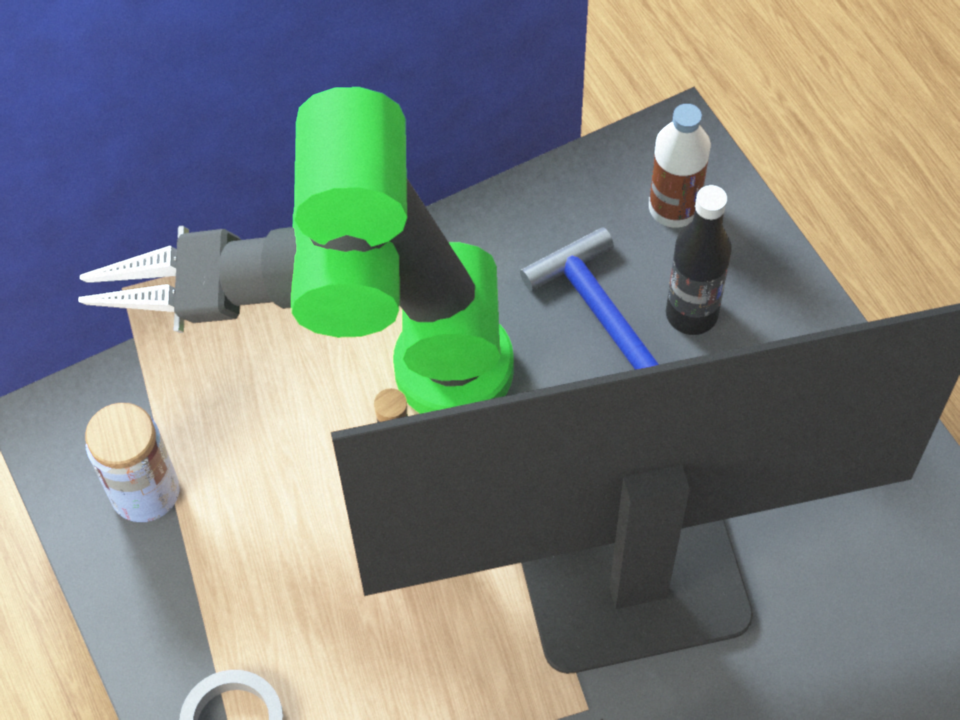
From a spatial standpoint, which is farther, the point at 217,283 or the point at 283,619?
the point at 283,619

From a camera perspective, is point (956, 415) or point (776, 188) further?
point (776, 188)

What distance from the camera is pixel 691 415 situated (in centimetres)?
152.4

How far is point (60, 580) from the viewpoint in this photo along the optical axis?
1.865 meters

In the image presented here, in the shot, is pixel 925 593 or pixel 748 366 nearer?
pixel 748 366

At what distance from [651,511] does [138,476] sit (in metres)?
0.533

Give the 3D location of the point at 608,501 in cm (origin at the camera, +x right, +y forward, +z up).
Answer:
(11.9, 164.7, -13.1)

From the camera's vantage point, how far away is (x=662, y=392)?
147.3cm

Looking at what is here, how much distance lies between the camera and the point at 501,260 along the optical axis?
2046 mm

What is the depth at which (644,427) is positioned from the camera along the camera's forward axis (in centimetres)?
152.4

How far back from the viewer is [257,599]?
1850mm

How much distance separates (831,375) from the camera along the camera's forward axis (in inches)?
59.69

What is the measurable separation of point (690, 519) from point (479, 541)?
0.217 meters

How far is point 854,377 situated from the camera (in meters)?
1.530

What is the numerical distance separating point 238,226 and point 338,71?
0.953ft

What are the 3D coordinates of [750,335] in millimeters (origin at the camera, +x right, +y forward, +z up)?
(304, 1993, 28)

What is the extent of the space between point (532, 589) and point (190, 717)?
37.0cm
